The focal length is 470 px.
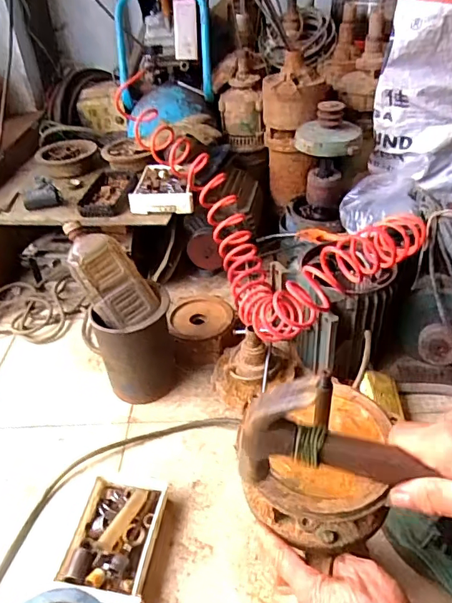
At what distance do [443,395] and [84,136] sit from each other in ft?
3.55

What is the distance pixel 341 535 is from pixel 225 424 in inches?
15.84

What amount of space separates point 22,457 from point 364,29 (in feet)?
4.76

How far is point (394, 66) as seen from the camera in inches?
37.46

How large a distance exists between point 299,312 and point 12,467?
21.77 inches

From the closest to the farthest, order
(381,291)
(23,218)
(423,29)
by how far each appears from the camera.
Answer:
(381,291) < (423,29) < (23,218)

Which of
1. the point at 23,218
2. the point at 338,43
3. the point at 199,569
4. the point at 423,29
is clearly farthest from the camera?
the point at 338,43

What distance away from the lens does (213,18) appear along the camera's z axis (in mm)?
1493

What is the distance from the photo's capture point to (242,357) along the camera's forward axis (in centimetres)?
83.5

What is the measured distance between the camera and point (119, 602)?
57.9 centimetres

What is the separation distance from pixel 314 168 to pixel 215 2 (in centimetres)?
71.9

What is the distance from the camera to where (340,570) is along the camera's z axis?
14.76 inches

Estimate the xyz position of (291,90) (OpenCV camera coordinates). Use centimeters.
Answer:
(15.1, -48.9, 109.7)

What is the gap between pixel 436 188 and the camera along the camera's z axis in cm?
108.4

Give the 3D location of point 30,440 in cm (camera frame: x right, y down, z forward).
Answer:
(-34.5, 24.5, 83.5)

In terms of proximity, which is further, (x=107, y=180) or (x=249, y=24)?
(x=249, y=24)

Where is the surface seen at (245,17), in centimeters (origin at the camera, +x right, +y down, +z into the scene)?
(5.6, -83.0, 138.3)

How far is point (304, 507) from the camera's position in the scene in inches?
15.23

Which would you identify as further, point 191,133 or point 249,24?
point 249,24

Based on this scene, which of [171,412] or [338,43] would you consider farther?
[338,43]

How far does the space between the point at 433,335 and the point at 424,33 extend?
0.57 metres

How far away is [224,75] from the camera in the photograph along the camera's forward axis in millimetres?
1300

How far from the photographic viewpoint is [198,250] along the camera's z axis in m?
1.08
